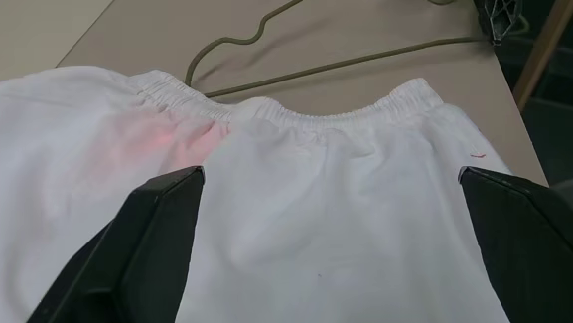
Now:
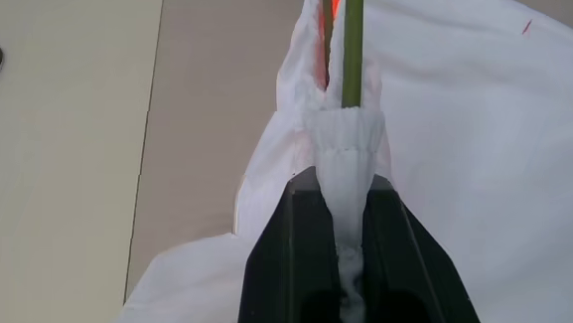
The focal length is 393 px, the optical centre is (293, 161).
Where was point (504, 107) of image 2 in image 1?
[369, 219]
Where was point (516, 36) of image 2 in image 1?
[405, 147]
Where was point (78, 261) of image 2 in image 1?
out of view
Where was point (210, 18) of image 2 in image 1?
[121, 59]
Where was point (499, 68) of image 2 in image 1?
[377, 175]
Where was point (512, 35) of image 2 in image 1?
[401, 145]
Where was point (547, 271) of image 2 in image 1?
out of view
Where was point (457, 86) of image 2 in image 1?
[326, 184]
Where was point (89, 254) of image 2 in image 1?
out of view
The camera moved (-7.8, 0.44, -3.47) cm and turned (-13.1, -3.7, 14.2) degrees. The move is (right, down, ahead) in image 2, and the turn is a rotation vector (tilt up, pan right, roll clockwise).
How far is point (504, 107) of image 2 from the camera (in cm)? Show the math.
Same point in image 1: (369, 219)
Lens distortion: small
With the camera's turn undone = (369, 219) rotated by (13.1, 3.7, -14.2) degrees = (396, 106)
Disparity in x = 396 - 504 = -108 px
Pixels from centre = 396 - 293 = 103 px
Depth = (focal length * move right - pixels from centre * move ahead) / disparity = (393 * (-7.8) - 103 * (-3.47)) / (-108) = (-3065.4 - (-357.41)) / (-108) = -2707.99 / (-108) = 25.1 cm
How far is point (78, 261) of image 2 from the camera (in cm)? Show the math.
Same point in image 1: out of view, so can't triangulate
Depth by eye ≈ 26.8 cm
